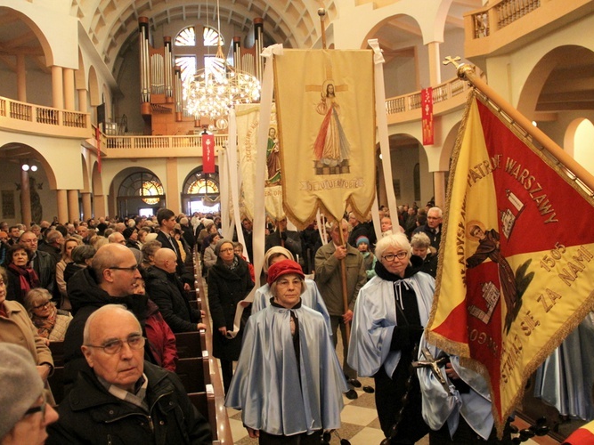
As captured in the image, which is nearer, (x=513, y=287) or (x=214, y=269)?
(x=513, y=287)

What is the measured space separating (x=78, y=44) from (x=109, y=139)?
700 centimetres

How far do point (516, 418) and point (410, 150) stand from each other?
21.1m

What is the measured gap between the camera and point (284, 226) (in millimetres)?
9886

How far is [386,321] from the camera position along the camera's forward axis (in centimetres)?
394

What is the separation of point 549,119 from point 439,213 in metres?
10.2

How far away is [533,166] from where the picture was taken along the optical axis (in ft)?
8.89

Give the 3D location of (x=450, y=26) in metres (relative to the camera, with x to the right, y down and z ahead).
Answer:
(5.39, -6.91, 22.48)

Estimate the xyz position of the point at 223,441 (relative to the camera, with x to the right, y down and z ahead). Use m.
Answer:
(-0.41, 1.23, 3.59)

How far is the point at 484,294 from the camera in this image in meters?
2.97

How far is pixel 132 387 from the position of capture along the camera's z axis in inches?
96.9

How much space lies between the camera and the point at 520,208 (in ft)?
9.08

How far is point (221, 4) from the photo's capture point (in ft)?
107

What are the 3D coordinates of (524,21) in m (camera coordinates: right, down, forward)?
(3.73, -3.28, 10.44)

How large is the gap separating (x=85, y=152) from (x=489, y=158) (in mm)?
22913

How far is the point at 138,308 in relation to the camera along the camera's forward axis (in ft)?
12.0

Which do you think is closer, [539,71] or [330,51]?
[330,51]

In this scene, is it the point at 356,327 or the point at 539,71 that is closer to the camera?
the point at 356,327

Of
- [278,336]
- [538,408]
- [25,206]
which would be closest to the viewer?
[278,336]

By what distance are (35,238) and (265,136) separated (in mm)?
3863

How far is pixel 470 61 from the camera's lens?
1266cm

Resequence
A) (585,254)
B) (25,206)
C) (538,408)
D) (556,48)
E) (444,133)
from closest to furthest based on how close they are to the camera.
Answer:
1. (585,254)
2. (538,408)
3. (556,48)
4. (444,133)
5. (25,206)

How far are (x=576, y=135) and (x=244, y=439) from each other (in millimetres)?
15005
